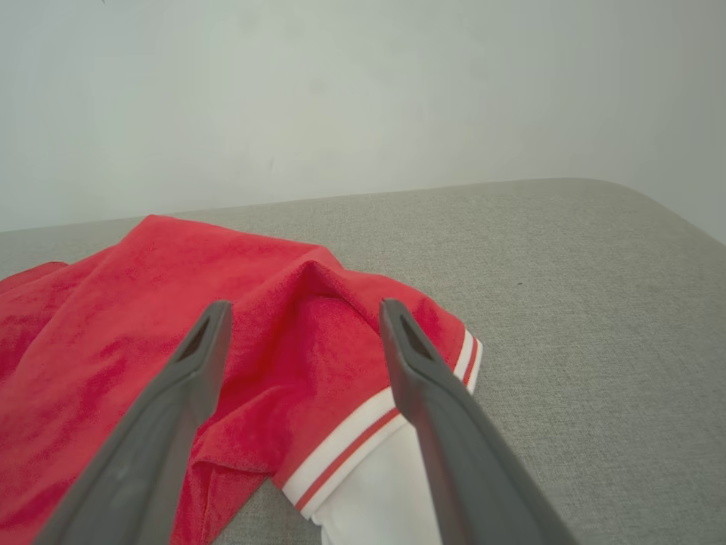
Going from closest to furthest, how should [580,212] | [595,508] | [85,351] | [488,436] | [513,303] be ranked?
[488,436]
[595,508]
[85,351]
[513,303]
[580,212]

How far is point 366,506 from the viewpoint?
150mm

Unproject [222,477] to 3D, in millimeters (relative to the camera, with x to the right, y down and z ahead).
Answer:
(-66, 97, 168)

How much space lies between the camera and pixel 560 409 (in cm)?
20.9

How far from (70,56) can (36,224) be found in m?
0.310

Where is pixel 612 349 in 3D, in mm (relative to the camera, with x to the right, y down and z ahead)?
(149, 46, 240)

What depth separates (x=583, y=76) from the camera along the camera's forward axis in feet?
1.762

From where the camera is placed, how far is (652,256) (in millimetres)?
320

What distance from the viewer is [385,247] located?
13.02 inches

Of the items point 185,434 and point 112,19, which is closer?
point 185,434

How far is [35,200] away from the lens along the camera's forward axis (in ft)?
1.864

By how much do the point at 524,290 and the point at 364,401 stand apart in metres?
0.169

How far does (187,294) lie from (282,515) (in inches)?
5.28

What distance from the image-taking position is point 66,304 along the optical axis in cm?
22.0

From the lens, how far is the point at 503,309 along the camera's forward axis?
0.266 metres

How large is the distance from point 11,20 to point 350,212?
21.31 inches

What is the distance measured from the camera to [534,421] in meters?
0.203

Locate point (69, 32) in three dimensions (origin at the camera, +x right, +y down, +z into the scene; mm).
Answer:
(-397, -328, 444)

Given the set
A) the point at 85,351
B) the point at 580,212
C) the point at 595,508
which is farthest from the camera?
the point at 580,212

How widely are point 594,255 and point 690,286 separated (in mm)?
64

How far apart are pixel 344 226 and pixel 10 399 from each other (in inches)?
11.21

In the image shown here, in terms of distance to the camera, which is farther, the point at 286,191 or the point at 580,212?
the point at 286,191

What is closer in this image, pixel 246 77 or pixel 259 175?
pixel 246 77
